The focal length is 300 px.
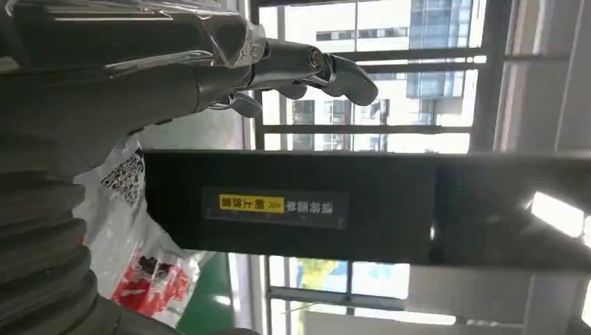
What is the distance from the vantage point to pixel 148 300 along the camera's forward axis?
0.333m

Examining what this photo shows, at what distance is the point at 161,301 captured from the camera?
35.6cm

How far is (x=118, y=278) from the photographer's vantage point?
314mm

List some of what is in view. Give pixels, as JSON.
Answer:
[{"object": "parcel", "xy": [133, 229]}]
